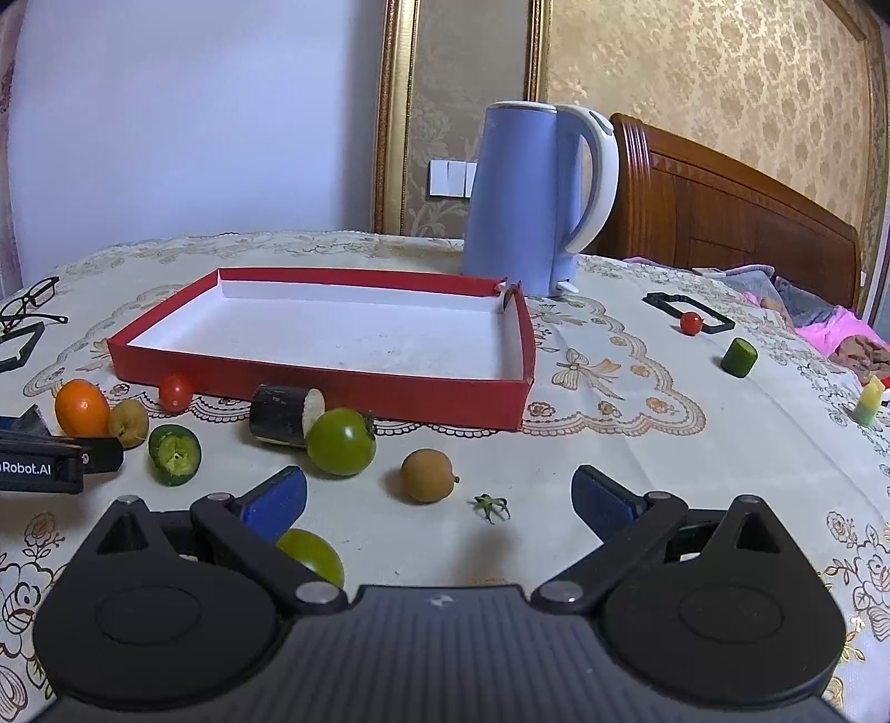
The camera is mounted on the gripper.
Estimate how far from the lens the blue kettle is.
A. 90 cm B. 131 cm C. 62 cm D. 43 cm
D
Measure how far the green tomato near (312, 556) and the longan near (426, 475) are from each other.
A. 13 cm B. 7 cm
B
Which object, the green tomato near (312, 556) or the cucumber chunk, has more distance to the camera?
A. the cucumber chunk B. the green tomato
A
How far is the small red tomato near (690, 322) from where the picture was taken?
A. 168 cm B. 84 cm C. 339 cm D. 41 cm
D
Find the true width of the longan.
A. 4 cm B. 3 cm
B
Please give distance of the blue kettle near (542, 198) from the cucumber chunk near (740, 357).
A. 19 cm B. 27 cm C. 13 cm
B
